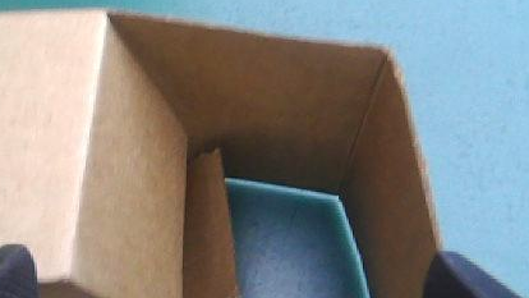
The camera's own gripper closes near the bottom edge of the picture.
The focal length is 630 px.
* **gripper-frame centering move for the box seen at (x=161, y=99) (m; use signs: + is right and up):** (-0.031, -0.020)
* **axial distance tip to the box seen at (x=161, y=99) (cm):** 18.1
